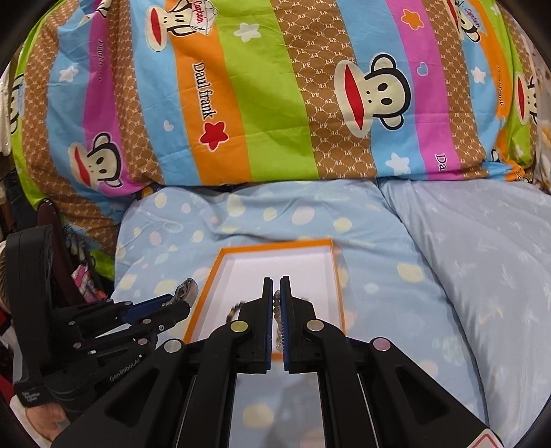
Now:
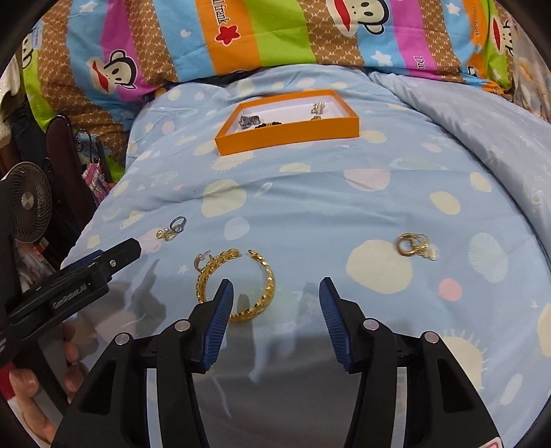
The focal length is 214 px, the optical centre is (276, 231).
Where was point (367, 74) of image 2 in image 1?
[380, 187]
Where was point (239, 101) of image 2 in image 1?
[223, 238]
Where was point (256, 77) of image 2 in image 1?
[246, 196]
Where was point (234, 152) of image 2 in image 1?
hidden
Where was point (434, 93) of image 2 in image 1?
[457, 234]
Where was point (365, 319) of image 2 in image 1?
on the gripper
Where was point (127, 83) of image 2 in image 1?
[113, 177]
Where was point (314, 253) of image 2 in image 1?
out of view
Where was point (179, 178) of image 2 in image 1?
hidden
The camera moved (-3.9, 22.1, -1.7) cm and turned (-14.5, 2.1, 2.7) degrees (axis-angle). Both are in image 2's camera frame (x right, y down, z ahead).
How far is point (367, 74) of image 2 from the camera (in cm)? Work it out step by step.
In image 1: (380, 187)
Lens distortion: too large to triangulate
Depth by eye ≈ 46.6 cm
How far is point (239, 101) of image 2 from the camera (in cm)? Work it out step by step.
In image 1: (223, 238)
Lens distortion: too large to triangulate
Depth by eye ≈ 44.4 cm
